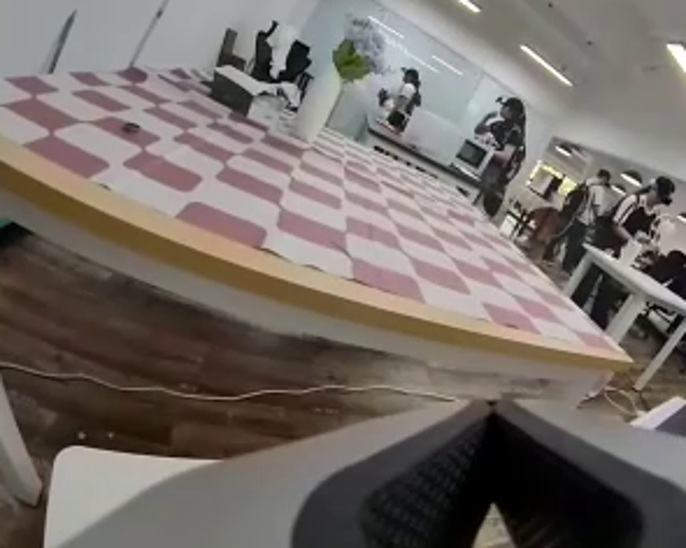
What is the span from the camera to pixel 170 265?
1.017 feet

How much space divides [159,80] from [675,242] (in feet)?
18.58

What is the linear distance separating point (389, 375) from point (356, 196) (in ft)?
2.96

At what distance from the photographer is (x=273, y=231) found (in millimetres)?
379

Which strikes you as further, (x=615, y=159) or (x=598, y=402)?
(x=615, y=159)

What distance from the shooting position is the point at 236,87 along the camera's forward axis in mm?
704

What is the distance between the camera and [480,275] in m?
0.51

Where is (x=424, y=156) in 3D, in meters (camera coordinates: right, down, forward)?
(0.406, -0.623, 1.762)

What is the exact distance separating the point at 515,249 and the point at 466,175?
3.973 ft

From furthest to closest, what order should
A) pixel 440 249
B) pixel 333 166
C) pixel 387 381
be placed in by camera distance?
pixel 387 381, pixel 333 166, pixel 440 249

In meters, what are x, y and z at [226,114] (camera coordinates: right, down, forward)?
(-0.247, -0.308, 0.692)

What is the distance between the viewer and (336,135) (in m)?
1.07

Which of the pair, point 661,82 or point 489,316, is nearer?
point 489,316

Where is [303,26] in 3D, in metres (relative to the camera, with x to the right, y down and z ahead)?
(-0.720, -3.170, 4.128)

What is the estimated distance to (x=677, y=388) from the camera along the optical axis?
2.03m

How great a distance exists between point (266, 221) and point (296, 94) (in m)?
2.95

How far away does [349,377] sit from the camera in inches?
49.77

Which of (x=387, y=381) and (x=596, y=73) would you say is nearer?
(x=387, y=381)

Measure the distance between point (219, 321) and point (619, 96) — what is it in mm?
5511

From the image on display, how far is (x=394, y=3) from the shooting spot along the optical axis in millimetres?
3915

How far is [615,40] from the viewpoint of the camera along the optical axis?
10.069 feet

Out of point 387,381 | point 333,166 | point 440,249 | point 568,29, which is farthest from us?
point 568,29

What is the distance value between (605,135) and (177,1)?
508.2 cm
